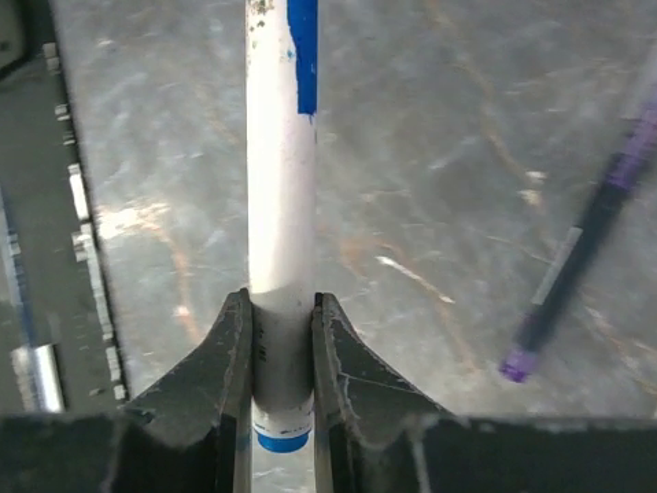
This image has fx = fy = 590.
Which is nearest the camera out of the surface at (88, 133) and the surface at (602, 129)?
the surface at (602, 129)
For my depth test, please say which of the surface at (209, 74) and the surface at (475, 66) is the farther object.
the surface at (209, 74)
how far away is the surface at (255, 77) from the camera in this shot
approx. 11.9 cm
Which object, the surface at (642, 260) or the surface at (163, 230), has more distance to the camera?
the surface at (163, 230)
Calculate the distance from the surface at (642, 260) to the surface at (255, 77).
approx. 15.3 cm
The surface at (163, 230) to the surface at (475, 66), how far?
approx. 16.0 cm
